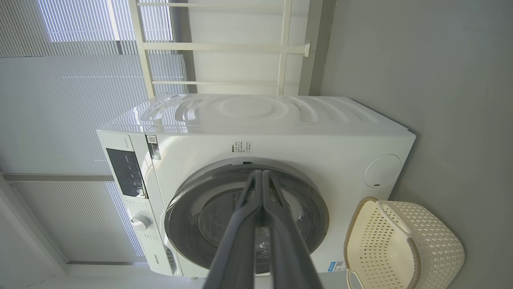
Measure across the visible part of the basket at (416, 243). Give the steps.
True size ≈ 28.3 cm
Edges: (344, 243), (460, 243)
Size in pixels = 460 - 344 = 116 px
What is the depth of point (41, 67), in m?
1.085
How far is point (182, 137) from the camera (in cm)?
45.5
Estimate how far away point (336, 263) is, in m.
0.717
